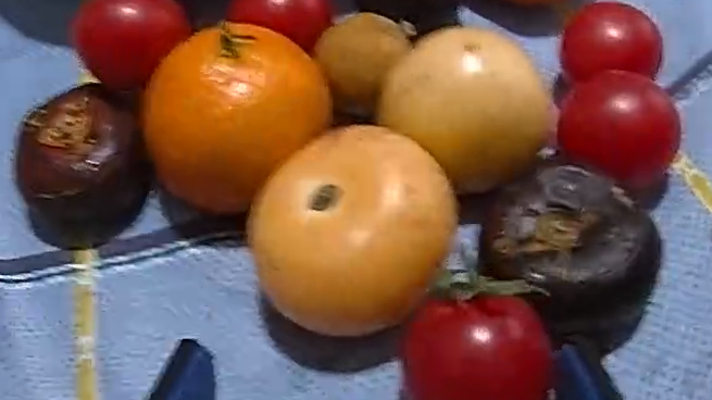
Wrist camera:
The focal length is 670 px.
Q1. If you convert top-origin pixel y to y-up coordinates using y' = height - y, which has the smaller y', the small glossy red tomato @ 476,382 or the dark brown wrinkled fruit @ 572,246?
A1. the small glossy red tomato

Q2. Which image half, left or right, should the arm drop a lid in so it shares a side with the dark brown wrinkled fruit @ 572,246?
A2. right

